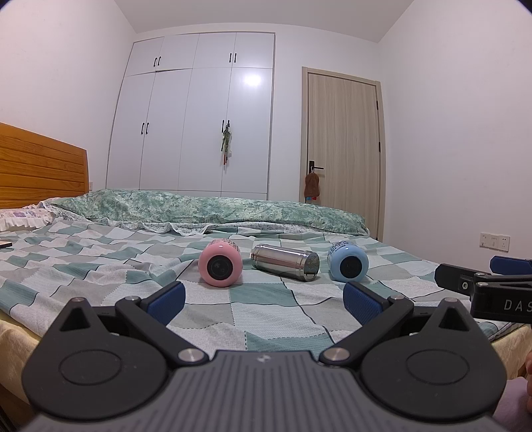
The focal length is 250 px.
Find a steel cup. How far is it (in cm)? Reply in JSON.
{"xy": [284, 262], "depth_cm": 52.7}
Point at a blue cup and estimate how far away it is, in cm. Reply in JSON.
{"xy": [347, 261], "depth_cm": 47.9}
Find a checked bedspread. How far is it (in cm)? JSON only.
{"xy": [100, 266], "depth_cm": 41.0}
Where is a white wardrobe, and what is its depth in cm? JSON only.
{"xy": [199, 116], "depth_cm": 228.3}
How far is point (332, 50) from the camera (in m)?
2.316
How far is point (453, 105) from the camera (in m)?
1.331
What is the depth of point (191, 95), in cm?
226.4
